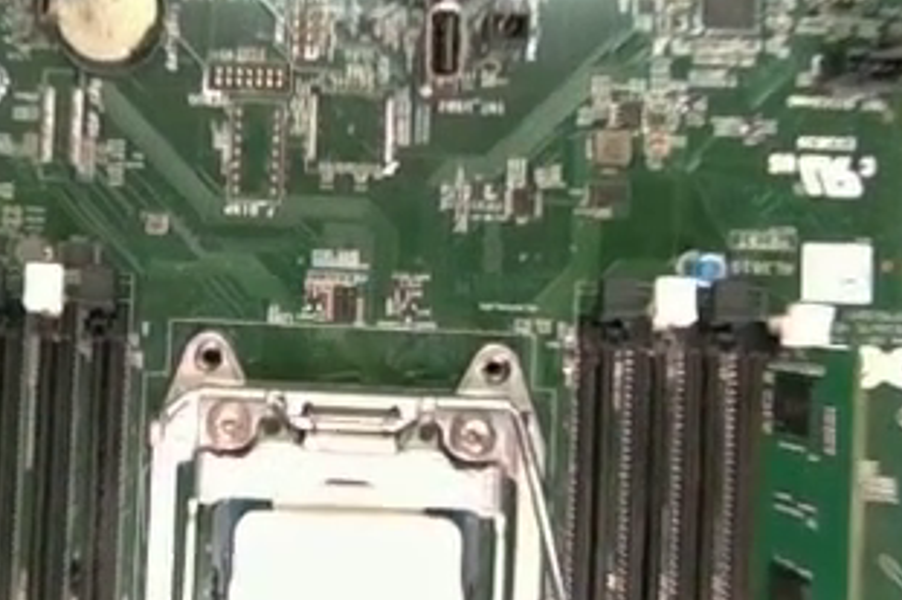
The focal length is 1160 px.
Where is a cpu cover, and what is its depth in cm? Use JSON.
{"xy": [337, 439], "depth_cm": 21.7}
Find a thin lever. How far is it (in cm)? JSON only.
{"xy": [561, 584], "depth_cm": 21.9}
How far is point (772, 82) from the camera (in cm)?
22.6
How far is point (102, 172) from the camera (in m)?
0.227
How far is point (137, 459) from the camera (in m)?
0.223
